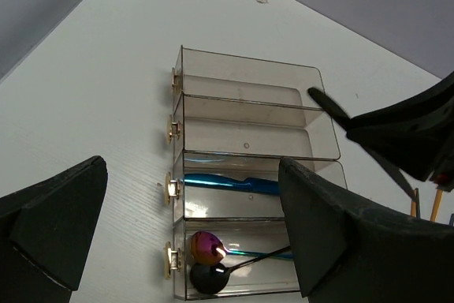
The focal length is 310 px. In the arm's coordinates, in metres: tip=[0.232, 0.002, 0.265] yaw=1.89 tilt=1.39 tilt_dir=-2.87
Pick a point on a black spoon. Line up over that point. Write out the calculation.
Black spoon: at (209, 279)
Going straight down, the gripper lands at: (135, 242)
Offset right in the picture ≈ 0.083 m
Offset up in the picture ≈ -0.040 m
Picture right, in the arm's axes = (cos(yaw), sin(yaw)) = (cos(1.89), sin(1.89)) = (-0.314, 0.949)
Picture up, in the arm's axes = (-sin(yaw), cos(yaw)) = (-0.949, -0.314)
Move = offset right × picture right + offset up × picture up = 0.083 × (-0.314, 0.949) + (-0.040) × (-0.949, -0.314) = (0.012, 0.091) m
Target = tip + move = (0.232, 0.002) + (0.012, 0.091) = (0.244, 0.093) m
Length of the move = √(0.012² + 0.091²) = 0.092 m
Lined up already (within 0.02 m)? 0.092 ≥ 0.02, so no
